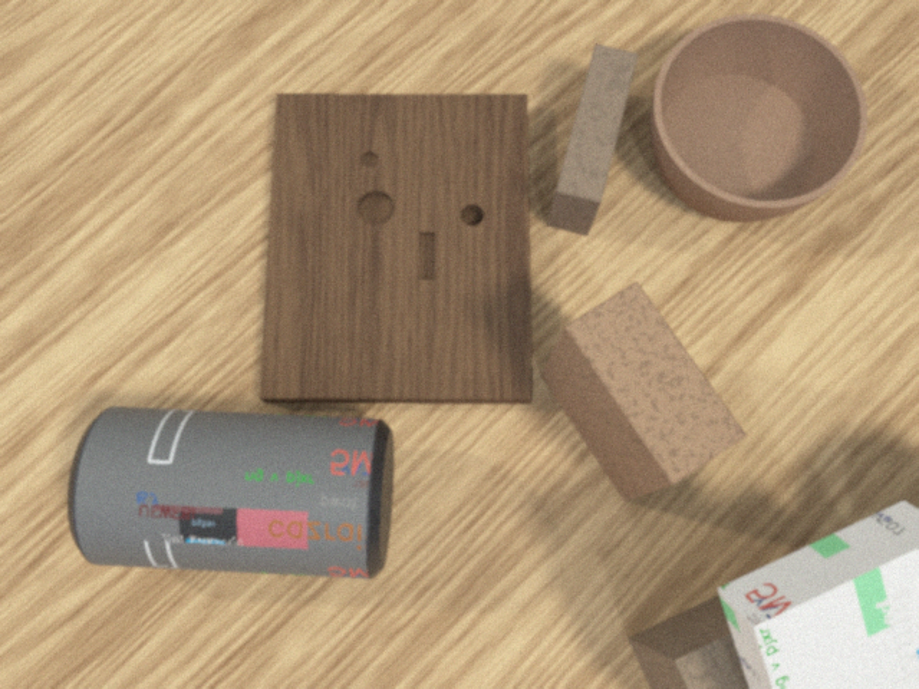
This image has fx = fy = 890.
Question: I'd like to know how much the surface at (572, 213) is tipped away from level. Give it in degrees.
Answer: approx. 90°

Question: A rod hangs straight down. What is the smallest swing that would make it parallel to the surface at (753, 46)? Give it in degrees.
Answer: approx. 12°

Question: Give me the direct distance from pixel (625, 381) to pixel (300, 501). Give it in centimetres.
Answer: approx. 13 cm

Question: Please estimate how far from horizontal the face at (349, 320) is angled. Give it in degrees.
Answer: approx. 0°

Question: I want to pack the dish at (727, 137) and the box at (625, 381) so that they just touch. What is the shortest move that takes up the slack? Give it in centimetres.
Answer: approx. 7 cm

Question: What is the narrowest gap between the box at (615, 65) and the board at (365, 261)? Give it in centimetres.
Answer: approx. 1 cm

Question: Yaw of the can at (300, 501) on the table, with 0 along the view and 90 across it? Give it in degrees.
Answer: approx. 87°

